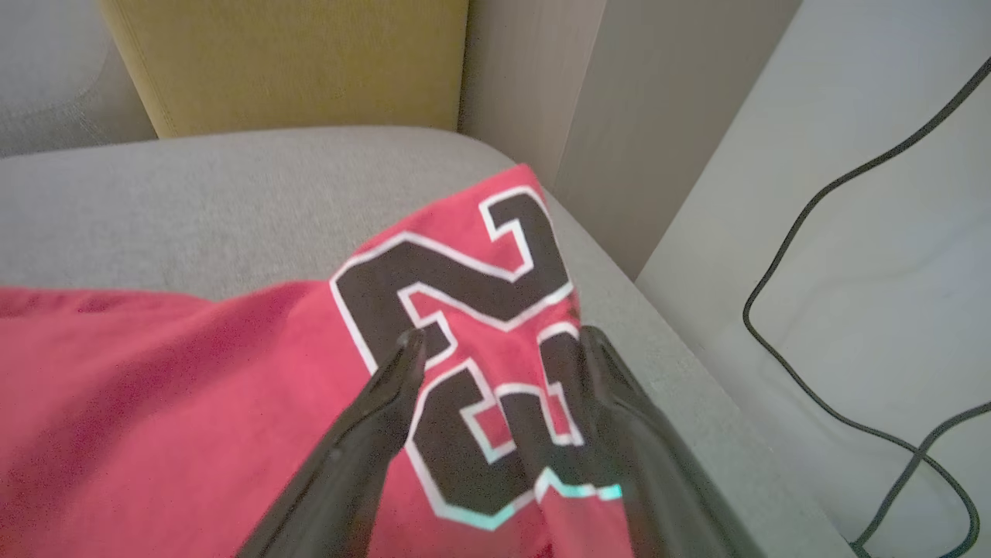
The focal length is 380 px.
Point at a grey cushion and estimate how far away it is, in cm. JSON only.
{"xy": [214, 215], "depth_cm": 19.1}
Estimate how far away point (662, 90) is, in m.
0.330
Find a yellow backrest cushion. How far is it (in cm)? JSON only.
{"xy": [242, 64], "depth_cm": 30.3}
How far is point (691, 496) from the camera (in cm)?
6.1
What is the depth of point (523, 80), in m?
0.351
